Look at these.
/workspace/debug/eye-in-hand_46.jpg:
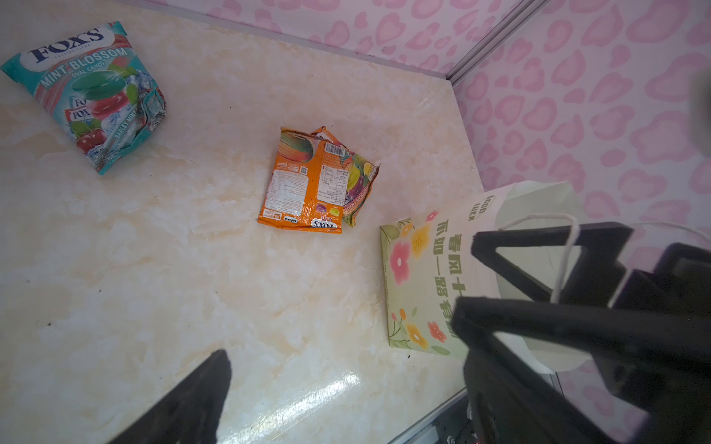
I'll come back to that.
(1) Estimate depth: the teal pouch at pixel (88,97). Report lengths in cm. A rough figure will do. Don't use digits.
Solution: thirty centimetres
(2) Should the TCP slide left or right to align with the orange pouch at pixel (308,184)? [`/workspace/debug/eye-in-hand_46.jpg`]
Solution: left
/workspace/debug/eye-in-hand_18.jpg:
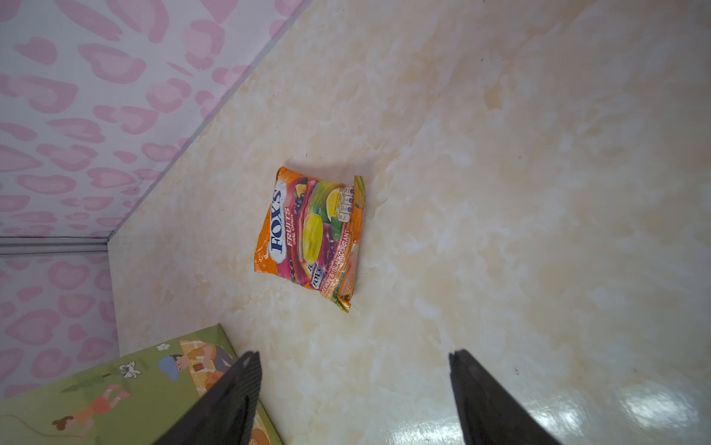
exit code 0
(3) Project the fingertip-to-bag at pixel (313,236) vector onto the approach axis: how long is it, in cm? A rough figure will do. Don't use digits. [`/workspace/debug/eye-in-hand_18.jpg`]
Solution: seventeen centimetres
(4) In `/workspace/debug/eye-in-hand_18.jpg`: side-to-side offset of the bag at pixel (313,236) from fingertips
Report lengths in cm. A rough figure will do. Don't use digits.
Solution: left by four centimetres
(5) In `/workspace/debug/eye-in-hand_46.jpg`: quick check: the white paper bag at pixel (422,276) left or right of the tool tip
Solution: right
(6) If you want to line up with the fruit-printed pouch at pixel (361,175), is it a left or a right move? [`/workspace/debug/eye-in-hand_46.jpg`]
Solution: right
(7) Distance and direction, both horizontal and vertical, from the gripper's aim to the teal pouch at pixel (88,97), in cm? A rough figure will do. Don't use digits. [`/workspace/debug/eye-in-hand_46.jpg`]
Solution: left by thirty-one centimetres, up by eight centimetres
